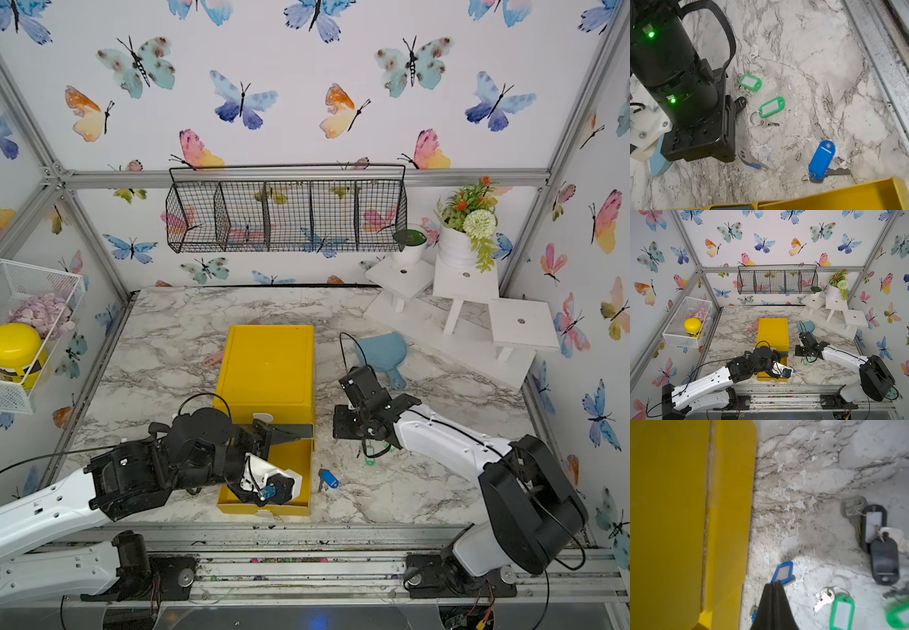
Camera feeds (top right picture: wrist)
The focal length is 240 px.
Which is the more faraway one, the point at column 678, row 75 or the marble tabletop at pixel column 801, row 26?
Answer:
marble tabletop at pixel column 801, row 26
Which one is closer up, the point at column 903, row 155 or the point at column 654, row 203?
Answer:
point at column 903, row 155
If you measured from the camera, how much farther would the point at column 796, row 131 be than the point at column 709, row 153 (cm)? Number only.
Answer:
12.8
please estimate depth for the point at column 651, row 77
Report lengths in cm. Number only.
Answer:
18.2
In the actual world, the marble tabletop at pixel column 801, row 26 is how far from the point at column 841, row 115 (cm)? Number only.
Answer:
14.7
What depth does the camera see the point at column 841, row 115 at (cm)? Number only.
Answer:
32.4
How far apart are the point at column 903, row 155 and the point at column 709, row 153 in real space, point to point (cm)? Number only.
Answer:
20.6
